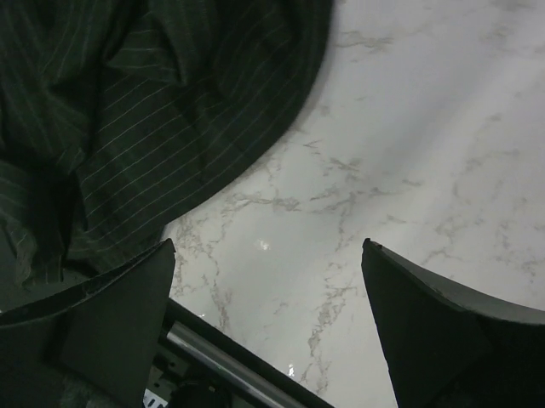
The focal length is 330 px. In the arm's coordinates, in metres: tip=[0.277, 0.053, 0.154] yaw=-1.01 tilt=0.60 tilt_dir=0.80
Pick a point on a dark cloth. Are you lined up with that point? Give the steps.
Dark cloth: pixel (139, 105)
Going straight down, the gripper lands at: (293, 183)
Error right in the picture ≈ -0.116 m
Error up in the picture ≈ 0.063 m
Picture right, in the arm's axes = (cos(yaw), sin(yaw)) = (cos(-1.01), sin(-1.01)) = (0.532, -0.847)
Picture up, in the arm's axes = (-sin(yaw), cos(yaw)) = (0.847, 0.532)
Move = error right × picture right + error up × picture up = -0.116 × (0.532, -0.847) + 0.063 × (0.847, 0.532) = (-0.008, 0.132) m
Goal = tip + move = (0.277, 0.053) + (-0.008, 0.132) = (0.269, 0.185) m
Distance to move = √((-0.008)² + 0.132²) = 0.132 m
Lined up (within 0.02 m)? 0.132 ≥ 0.02, so no
